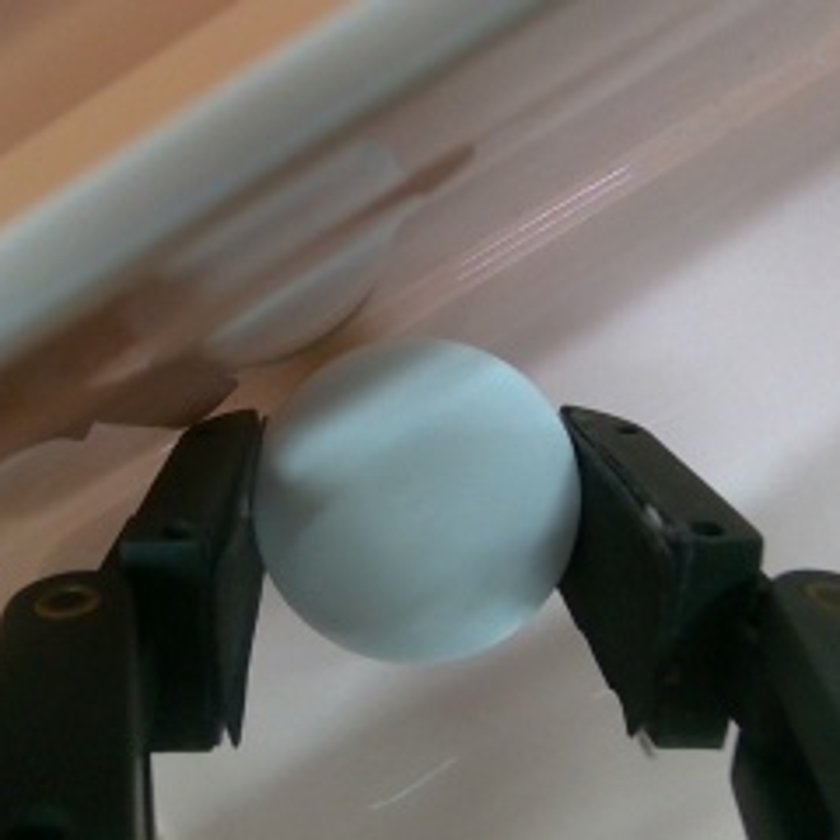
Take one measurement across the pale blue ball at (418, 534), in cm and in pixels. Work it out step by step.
Actual span ≈ 3.7 cm
Edge pixels: (418, 344), (418, 659)
Apparent span = 659 - 344 = 315 px
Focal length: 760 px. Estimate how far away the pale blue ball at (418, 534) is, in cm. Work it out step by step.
Distance from the camera = focal length × actual span / apparent span = 760 × 3.7 / 315 = 8.9 cm
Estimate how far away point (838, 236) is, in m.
0.14
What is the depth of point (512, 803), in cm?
15.1
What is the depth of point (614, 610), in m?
0.08
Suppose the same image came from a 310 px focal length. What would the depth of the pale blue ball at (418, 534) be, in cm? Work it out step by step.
Distance from the camera = focal length × actual span / apparent span = 310 × 3.7 / 315 = 3.6 cm
